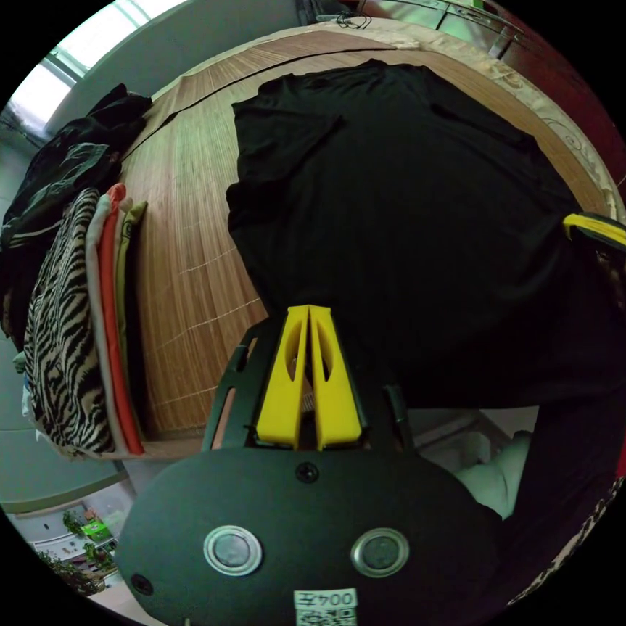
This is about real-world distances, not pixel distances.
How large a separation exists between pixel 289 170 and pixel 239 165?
0.084 meters

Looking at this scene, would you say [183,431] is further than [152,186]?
No

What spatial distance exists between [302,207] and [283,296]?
0.102m

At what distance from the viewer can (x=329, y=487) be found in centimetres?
4.2

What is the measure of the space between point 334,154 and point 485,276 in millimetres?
226

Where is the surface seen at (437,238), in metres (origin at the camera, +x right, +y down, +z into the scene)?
(0.126, -0.075, 0.176)

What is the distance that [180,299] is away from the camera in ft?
0.720

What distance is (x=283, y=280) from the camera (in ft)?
0.647

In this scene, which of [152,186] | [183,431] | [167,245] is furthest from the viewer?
[152,186]

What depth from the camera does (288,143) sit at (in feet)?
0.754

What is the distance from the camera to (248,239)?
8.34 inches

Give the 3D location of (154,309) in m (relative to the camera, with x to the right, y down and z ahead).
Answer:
(-0.218, -0.005, 0.230)

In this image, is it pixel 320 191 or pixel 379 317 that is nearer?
pixel 379 317

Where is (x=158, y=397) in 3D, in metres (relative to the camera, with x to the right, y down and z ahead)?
(-0.202, 0.111, 0.208)

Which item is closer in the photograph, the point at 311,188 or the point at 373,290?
the point at 373,290

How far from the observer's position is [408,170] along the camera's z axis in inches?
7.56

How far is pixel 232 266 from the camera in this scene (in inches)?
8.52

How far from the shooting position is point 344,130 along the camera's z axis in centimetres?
21.7

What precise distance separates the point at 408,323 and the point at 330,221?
0.126m

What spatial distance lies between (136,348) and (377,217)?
0.351 metres

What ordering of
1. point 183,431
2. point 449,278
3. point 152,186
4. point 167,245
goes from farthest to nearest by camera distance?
point 152,186, point 167,245, point 183,431, point 449,278

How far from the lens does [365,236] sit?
190 millimetres

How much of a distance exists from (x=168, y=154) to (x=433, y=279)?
1.798ft
